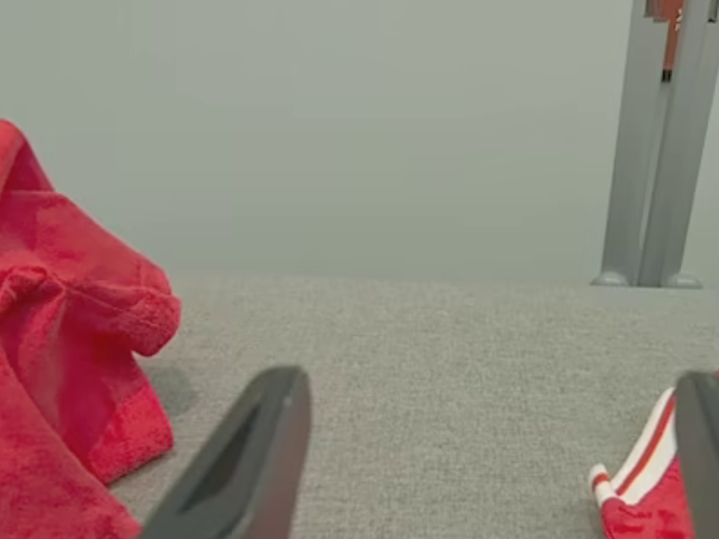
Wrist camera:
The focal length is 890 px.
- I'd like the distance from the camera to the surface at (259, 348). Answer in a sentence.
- From where the picture was taken, the surface at (259, 348) is about 41.4 cm away.
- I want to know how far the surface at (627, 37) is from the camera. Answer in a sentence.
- The distance between the lens and the surface at (627, 37) is 72.5 cm.
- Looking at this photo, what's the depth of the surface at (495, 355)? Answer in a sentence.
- By my estimate, the surface at (495, 355) is 40.2 cm from the camera.
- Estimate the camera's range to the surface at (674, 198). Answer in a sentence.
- From where the picture was taken, the surface at (674, 198) is about 77.5 cm away.
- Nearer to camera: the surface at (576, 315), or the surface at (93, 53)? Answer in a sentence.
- Comparing the surface at (576, 315) with the surface at (93, 53), the nearer to the camera is the surface at (576, 315).
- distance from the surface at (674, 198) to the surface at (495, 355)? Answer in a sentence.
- As the crow flies, the surface at (674, 198) to the surface at (495, 355) is 44.5 cm.
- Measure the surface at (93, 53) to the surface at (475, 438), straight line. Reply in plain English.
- Straight-line distance, the surface at (93, 53) to the surface at (475, 438): 55.4 cm.
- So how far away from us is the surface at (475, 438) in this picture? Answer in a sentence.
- The surface at (475, 438) lies at roughly 33.7 cm from the camera.
